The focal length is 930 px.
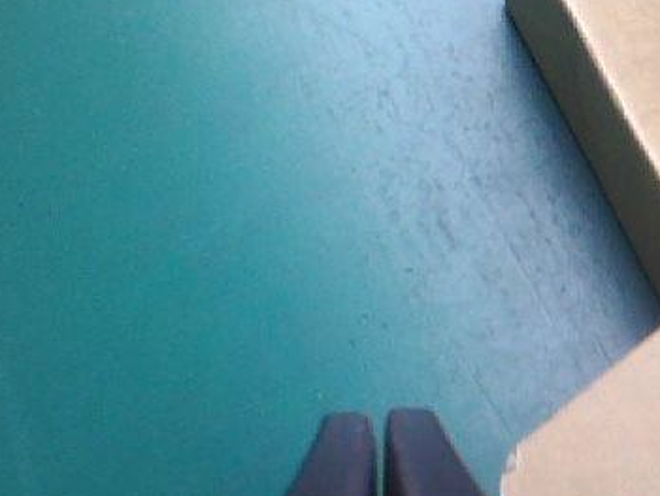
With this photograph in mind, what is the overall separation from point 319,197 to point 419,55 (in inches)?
3.33

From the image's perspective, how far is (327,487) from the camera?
9.5 cm

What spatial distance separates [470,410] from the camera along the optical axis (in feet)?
1.298

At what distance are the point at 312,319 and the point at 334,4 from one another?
0.161 metres

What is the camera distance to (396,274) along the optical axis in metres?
0.419

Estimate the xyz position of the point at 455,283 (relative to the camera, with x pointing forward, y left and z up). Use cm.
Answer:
(41.2, -5.6, -1.6)

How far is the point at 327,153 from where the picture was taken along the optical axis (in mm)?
443

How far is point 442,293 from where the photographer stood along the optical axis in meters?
0.412

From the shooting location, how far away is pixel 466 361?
0.401 metres

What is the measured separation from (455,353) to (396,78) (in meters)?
0.137

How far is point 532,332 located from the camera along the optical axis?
39.8 centimetres

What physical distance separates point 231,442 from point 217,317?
5.7 centimetres

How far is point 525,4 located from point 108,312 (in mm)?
237

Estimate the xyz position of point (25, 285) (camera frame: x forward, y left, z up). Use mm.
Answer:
(459, 147, -18)

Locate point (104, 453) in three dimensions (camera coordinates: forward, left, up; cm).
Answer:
(42.7, 10.1, -9.2)

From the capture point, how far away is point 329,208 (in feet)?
1.427

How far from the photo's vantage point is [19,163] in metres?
0.480

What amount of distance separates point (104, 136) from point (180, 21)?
2.80 inches
